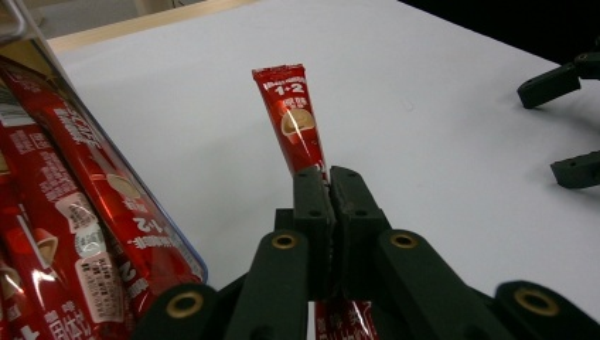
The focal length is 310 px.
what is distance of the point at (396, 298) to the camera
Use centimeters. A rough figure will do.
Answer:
6 cm.
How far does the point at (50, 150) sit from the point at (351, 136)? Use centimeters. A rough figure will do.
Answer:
18 cm.
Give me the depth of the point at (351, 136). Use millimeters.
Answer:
237 mm.
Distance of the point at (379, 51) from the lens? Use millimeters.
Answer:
328 mm.
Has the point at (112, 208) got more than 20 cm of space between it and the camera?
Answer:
No.
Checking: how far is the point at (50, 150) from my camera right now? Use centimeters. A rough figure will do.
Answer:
13 cm.
